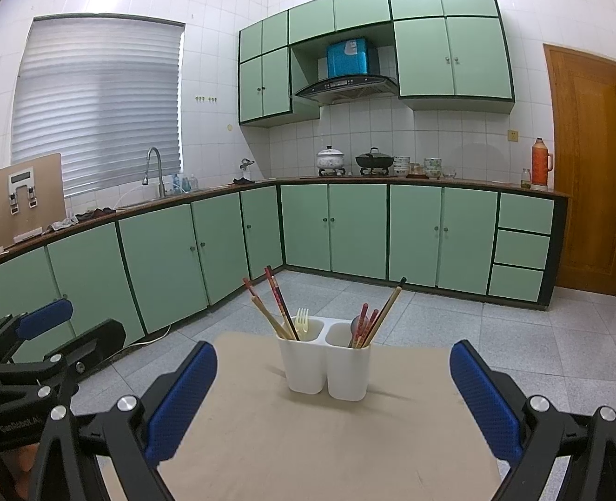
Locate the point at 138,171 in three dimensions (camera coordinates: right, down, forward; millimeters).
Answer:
(-1264, -593, 1786)

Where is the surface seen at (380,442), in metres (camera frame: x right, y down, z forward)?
(0.102, 0.282, 0.342)

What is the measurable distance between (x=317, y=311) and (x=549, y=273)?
1547 mm

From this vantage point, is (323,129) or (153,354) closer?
(153,354)

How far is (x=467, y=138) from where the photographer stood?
73.25 inches

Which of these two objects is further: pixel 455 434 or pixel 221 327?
pixel 221 327

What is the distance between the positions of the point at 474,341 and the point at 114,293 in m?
1.958

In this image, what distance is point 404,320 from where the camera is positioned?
1.569 metres

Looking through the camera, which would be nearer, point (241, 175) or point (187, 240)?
point (187, 240)

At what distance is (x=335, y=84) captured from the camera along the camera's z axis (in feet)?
6.170

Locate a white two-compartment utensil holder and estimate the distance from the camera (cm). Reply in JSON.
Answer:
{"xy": [328, 370], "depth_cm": 43.1}

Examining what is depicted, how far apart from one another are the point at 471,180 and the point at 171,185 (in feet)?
7.337

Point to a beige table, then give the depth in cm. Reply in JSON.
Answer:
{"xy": [328, 464], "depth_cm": 31.5}

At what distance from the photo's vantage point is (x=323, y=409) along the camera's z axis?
422 mm

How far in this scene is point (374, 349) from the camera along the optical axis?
22.53 inches

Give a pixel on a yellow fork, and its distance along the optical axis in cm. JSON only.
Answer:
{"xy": [303, 320], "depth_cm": 48.4}

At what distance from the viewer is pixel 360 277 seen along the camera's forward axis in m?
2.153

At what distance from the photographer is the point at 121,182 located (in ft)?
5.519

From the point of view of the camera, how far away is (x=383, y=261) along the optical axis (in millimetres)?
1998

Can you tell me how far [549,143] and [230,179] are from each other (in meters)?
2.749
